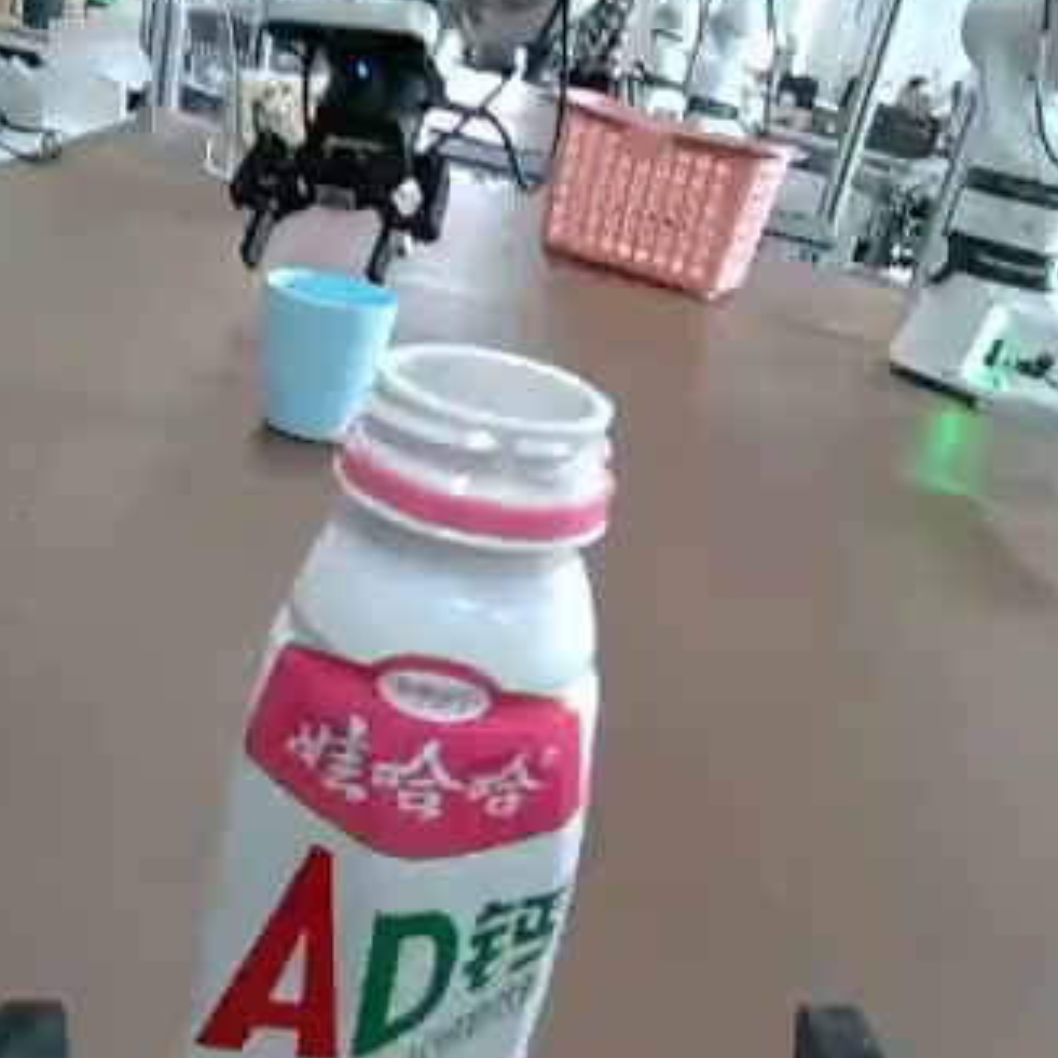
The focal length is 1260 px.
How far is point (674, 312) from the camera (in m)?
1.31
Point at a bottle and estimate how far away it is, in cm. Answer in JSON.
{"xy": [383, 923], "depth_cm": 18.9}
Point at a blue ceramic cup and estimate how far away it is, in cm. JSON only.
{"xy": [325, 321], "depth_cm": 68.1}
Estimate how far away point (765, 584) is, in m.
0.68
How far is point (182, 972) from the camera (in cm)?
33.4
